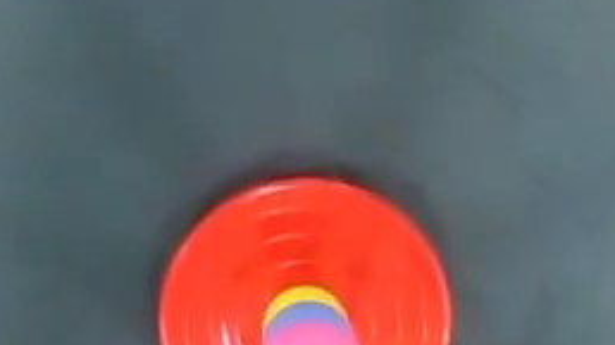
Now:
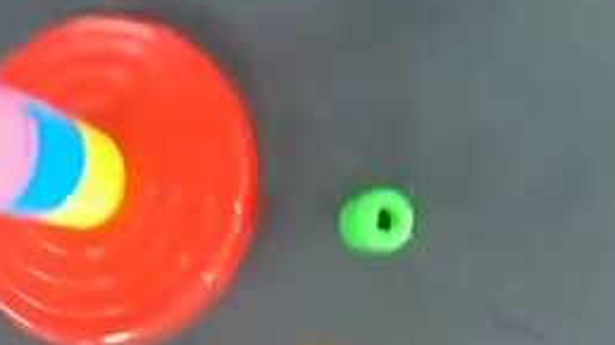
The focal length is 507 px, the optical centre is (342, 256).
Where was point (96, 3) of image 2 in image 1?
[314, 148]
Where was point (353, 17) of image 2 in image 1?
[537, 208]
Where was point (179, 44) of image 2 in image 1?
[408, 225]
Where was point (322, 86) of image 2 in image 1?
[506, 268]
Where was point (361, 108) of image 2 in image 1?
[531, 289]
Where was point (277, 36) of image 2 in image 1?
[477, 218]
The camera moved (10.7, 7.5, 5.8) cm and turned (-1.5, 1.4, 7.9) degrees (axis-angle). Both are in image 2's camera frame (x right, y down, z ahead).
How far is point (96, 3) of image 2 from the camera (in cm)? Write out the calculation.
Same point in image 1: (314, 148)
Lens distortion: too large to triangulate
Depth by eye ≈ 23.6 cm
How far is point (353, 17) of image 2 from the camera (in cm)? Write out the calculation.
Same point in image 1: (537, 208)
Lens distortion: too large to triangulate
Depth by eye ≈ 25.5 cm
